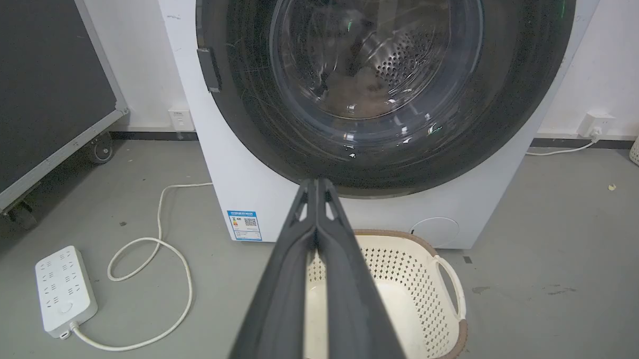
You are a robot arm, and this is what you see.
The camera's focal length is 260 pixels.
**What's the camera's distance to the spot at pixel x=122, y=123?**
1127 mm

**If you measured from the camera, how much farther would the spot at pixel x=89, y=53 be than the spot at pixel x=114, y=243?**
152 mm

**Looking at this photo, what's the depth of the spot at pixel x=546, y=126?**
1000 mm

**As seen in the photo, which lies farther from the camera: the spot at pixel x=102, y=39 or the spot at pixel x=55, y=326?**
The spot at pixel x=102, y=39

